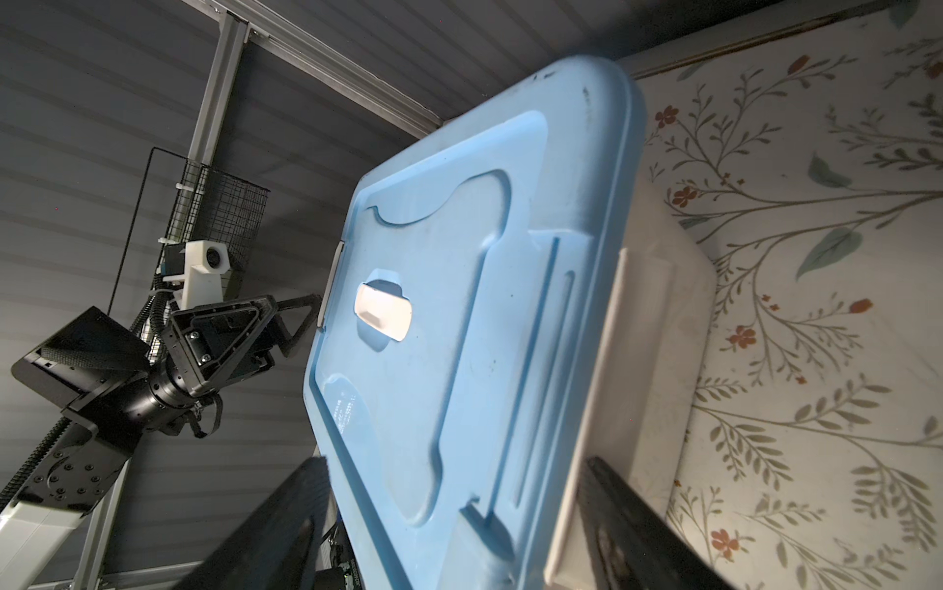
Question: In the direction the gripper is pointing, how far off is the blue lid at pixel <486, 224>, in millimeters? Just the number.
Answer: 81

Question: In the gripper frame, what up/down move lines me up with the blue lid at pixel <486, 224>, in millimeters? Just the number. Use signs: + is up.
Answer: 45

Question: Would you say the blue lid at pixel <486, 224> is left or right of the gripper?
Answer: right

